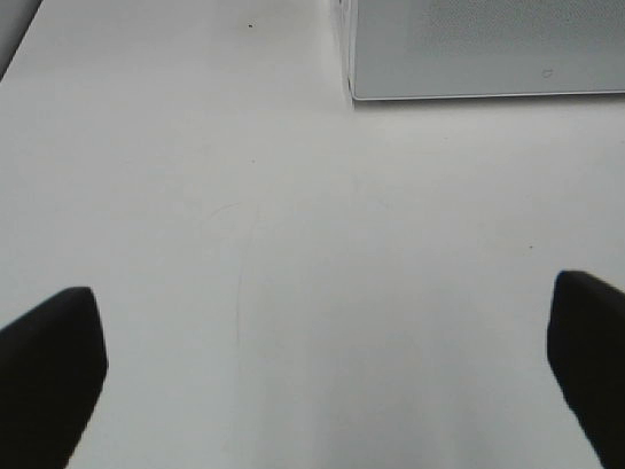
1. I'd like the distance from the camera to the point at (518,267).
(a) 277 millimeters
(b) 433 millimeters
(b) 433 millimeters
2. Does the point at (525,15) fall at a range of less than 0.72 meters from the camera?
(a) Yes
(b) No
(a) Yes
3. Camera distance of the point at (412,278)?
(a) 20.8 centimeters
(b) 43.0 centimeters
(b) 43.0 centimeters
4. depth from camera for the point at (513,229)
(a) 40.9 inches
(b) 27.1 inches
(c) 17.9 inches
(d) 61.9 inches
(c) 17.9 inches
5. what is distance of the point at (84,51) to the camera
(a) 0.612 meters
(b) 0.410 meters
(a) 0.612 meters
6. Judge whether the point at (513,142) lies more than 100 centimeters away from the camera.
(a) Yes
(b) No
(b) No
